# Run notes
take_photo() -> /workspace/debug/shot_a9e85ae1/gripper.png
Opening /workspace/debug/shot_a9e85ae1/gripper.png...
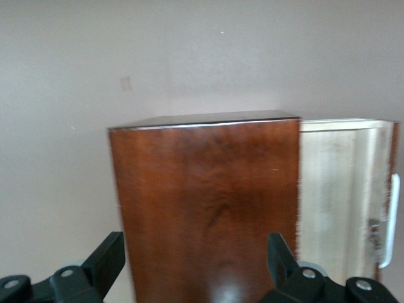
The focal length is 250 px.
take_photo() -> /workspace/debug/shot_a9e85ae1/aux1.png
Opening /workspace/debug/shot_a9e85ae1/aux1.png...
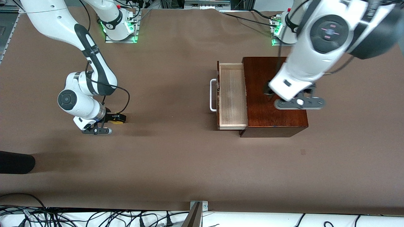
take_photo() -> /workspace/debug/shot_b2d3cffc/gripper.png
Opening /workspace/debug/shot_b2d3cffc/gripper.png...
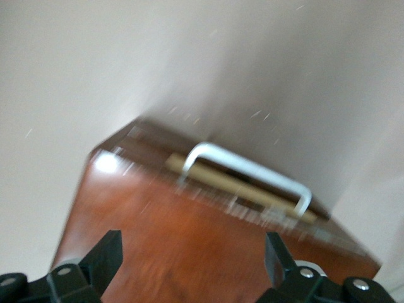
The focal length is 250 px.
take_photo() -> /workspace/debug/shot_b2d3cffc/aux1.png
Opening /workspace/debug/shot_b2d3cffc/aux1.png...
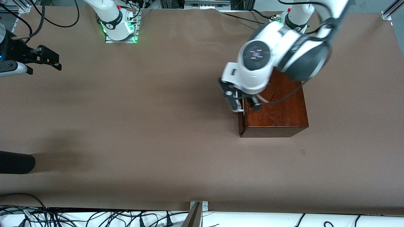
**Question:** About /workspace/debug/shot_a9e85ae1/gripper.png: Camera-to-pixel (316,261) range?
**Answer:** approximately 43.7 cm

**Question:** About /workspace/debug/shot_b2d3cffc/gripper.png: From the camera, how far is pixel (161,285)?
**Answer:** approximately 26.9 cm

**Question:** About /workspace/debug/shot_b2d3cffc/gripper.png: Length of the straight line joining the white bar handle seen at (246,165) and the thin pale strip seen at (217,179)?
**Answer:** approximately 3.7 cm

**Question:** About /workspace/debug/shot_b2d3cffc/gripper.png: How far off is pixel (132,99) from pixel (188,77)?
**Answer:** approximately 10.2 cm

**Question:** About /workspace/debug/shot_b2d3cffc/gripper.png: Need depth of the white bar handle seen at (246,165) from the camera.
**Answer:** approximately 28.9 cm

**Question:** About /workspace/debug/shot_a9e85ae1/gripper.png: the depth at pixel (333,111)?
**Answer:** approximately 49.0 cm

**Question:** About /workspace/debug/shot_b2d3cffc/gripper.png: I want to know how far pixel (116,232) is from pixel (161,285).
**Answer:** approximately 15.6 cm

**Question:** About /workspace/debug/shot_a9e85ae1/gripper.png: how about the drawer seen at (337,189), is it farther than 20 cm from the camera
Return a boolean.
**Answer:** true

